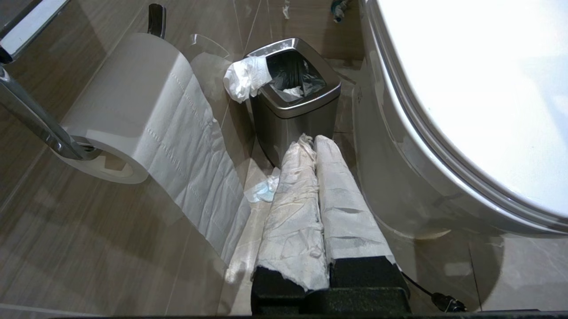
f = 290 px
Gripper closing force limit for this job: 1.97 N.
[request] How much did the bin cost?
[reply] Can't tell from the photo.
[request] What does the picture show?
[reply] A gripper with white-wrapped fingers points toward a small metal bin in a bathroom, between a hanging paper roll and a toilet.
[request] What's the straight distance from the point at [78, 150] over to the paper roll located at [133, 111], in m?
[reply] 0.039
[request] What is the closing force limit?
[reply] 1.97 N
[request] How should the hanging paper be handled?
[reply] Pinch it gently and avoid tugging, since it tears easily.
